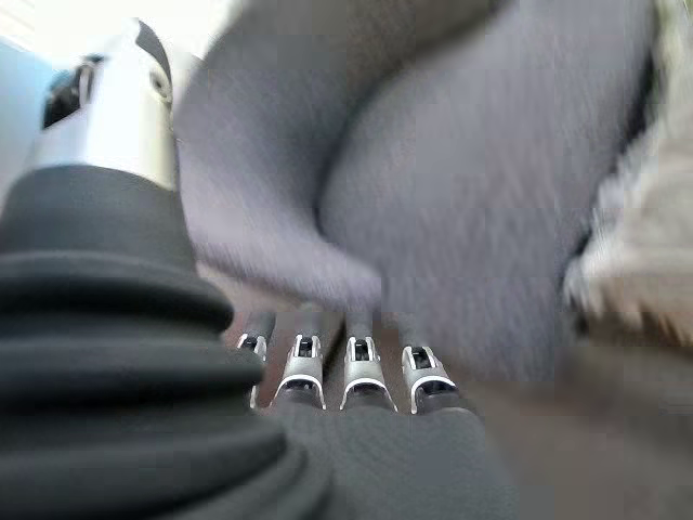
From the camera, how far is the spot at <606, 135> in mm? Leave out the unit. 381
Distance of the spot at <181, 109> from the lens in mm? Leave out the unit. 788
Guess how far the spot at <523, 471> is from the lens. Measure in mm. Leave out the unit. 605
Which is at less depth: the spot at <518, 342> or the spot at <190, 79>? spot at <518, 342>
